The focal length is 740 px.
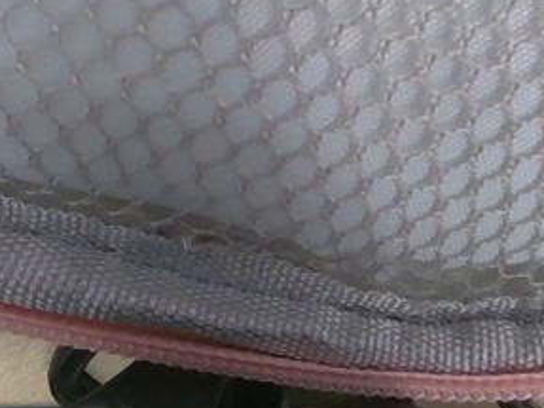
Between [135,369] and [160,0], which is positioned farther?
[135,369]

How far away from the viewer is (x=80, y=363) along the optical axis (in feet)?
0.50

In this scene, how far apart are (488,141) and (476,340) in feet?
0.08

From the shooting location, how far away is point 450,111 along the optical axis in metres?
0.06

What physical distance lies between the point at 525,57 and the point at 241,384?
0.151 feet

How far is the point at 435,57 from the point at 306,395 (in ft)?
0.12

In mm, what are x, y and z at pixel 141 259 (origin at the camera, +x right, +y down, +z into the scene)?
(-13, 5, 73)

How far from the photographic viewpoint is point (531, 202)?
0.07 meters

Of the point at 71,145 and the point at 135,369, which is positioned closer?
the point at 71,145

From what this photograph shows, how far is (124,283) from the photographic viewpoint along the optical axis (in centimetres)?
7.3

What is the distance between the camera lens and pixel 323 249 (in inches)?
2.86

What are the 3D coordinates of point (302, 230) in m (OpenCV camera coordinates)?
(0.003, 0.002, 0.071)

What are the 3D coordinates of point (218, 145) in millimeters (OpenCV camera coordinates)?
(-5, -5, 65)

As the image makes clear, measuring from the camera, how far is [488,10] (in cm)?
5.9

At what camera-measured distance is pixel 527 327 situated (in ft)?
0.26

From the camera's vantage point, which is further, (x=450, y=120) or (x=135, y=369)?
(x=135, y=369)

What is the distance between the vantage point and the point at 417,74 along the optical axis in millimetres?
61

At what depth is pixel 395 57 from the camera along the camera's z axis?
0.06 metres

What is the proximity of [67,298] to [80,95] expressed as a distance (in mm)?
21

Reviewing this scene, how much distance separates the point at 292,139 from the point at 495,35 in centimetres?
1.9
